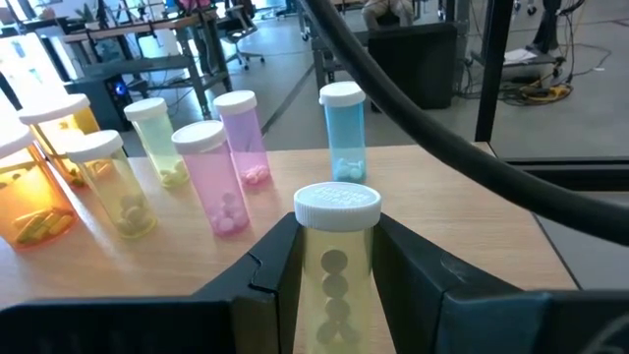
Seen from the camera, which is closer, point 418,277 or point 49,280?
point 418,277

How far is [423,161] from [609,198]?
0.456 ft

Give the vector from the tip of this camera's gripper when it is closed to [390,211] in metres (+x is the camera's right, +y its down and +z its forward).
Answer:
(0.035, 0.003, 0.076)

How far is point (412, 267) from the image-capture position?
7.3cm

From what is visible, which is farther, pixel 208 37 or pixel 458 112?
pixel 208 37

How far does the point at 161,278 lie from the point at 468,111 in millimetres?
2472

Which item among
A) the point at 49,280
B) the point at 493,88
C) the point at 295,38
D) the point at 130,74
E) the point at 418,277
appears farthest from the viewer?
the point at 295,38

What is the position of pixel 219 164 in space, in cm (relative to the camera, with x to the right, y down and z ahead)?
(-4.7, -0.5, 16.3)

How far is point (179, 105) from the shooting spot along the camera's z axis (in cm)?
319.7

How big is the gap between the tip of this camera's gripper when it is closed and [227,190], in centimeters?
8.3

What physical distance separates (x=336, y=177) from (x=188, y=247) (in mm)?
101

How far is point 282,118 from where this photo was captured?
265.0 cm

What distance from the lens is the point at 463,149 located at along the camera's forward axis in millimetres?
74

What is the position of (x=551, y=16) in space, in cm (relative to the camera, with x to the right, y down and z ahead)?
(192.8, -127.1, 254.1)

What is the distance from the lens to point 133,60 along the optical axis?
3.068 meters

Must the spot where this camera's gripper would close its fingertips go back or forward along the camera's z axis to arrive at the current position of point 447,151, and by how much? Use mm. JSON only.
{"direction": "back", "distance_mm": 34}

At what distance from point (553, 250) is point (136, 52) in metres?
3.800

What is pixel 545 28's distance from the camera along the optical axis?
262.3 cm

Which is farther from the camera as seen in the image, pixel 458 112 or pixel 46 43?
pixel 46 43

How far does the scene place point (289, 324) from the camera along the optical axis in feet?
0.230

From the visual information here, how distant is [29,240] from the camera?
0.198 m

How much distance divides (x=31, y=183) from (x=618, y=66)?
3619 millimetres

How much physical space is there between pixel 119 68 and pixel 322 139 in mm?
2118

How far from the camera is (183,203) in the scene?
222 mm

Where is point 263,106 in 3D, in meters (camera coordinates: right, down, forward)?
(-0.442, -0.622, 2.934)

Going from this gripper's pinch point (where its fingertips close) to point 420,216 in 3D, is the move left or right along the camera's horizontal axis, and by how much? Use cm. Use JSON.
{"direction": "right", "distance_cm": 5.0}

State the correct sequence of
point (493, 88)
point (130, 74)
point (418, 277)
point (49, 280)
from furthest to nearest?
point (130, 74), point (493, 88), point (49, 280), point (418, 277)
